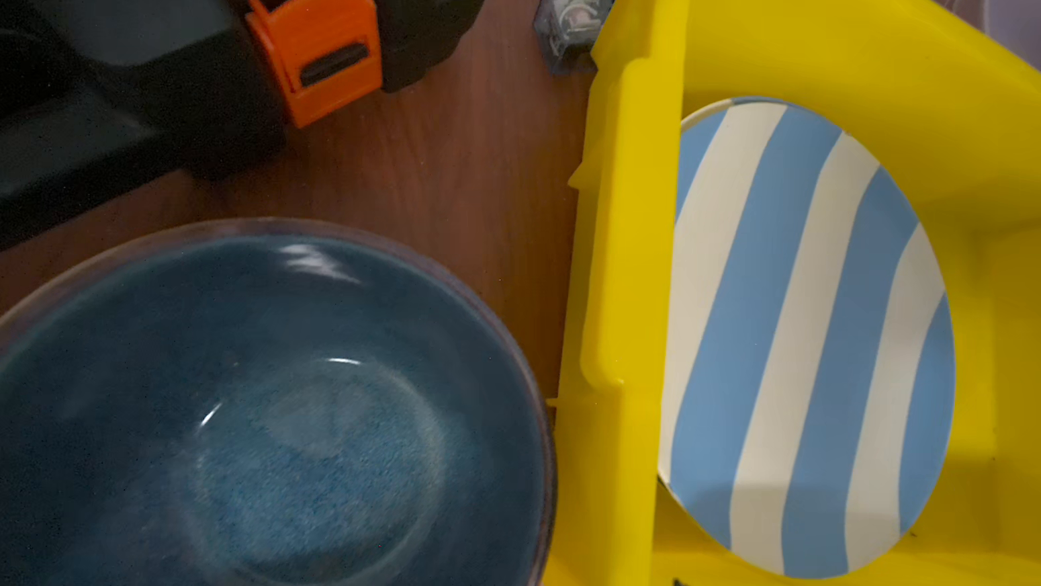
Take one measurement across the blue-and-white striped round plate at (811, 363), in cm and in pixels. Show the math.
Real size ≈ 20.3 cm
Edges: (795, 576), (828, 120)
Size in the image = √((828 − 795)² + (576 − 120)²) = 457 px
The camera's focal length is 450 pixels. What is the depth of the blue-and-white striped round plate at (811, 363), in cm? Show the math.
Depth = focal length × real size ÷ size in the image = 450 × 20.3 ÷ 457 = 20.0 cm
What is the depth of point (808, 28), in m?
0.191
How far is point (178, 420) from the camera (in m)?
0.148
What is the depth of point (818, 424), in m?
0.210
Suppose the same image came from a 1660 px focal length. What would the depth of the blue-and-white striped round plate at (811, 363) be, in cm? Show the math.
Depth = focal length × real size ÷ size in the image = 1660 × 20.3 ÷ 457 = 73.7 cm
